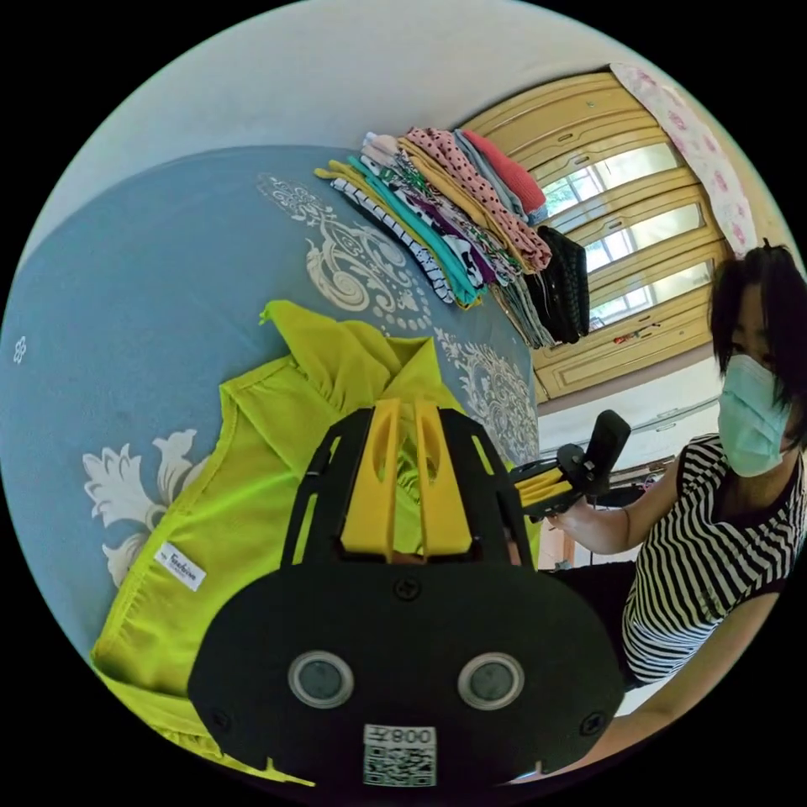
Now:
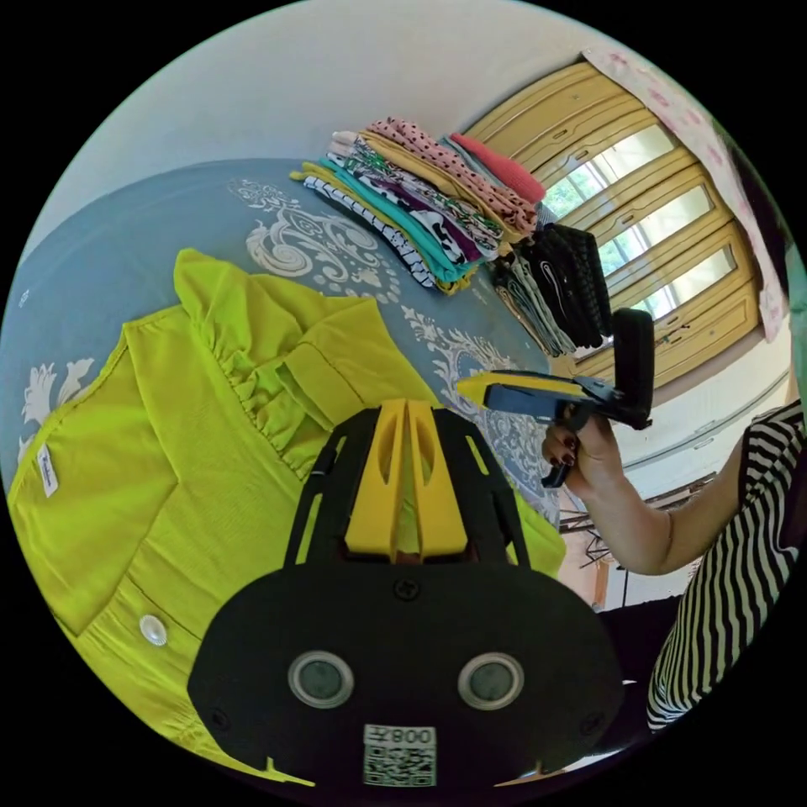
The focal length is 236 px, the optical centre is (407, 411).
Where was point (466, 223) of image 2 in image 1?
[492, 257]
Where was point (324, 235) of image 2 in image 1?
[366, 255]
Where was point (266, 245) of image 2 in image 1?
[326, 274]
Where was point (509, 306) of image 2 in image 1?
[499, 301]
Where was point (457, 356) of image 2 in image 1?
[473, 368]
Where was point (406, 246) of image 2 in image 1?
[431, 263]
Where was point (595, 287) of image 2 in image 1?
[579, 293]
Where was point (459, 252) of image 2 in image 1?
[481, 279]
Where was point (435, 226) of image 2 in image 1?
[464, 254]
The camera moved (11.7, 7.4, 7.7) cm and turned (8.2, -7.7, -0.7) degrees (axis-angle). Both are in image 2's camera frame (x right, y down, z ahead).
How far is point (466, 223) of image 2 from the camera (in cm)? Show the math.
Match in image 1: (492, 257)
Lens distortion: too large to triangulate
Depth by eye ≈ 30.1 cm
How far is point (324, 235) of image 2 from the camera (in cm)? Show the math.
Match in image 1: (366, 255)
Lens distortion: too large to triangulate
Depth by eye ≈ 30.7 cm
